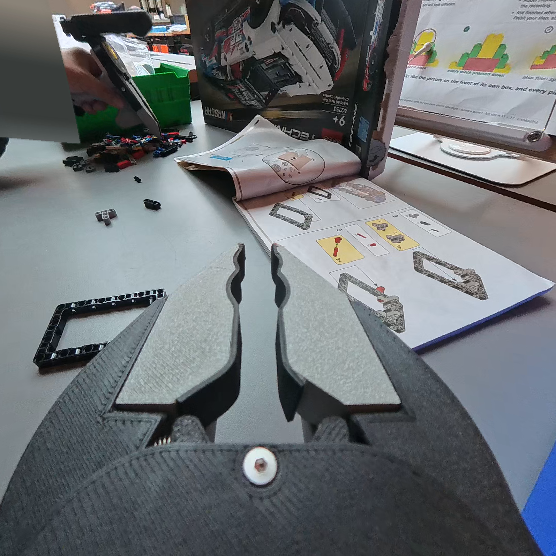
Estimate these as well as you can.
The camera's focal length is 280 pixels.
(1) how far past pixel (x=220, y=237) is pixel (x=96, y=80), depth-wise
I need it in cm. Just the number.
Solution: 11.5
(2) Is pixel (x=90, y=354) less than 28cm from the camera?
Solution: Yes
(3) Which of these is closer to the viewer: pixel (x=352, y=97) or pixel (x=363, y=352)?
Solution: pixel (x=363, y=352)
